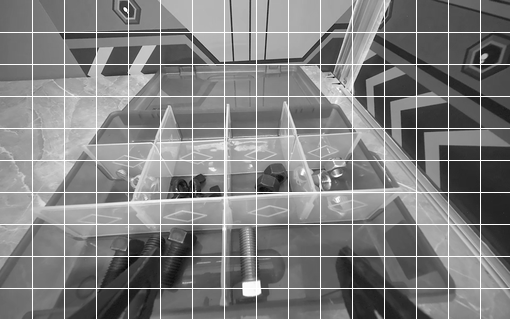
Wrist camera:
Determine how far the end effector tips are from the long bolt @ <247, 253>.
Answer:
6.5 cm
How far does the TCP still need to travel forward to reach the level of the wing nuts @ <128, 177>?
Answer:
10.9 cm
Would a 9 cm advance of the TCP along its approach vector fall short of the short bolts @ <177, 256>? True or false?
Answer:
false
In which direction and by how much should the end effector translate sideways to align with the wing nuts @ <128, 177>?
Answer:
14.0 cm left
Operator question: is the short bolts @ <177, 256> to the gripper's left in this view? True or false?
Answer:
true
